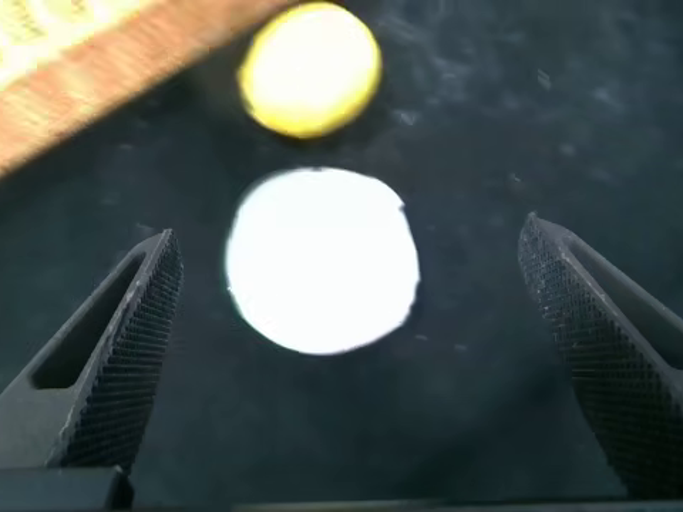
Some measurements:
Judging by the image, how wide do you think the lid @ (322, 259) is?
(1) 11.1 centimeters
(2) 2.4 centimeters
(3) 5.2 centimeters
(1)
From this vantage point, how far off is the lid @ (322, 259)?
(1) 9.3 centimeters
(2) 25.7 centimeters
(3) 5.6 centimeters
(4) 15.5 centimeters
(2)
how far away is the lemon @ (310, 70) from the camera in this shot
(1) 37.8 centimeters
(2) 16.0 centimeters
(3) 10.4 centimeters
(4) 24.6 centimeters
(4)
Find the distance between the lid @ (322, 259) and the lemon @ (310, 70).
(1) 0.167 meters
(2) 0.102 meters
(2)
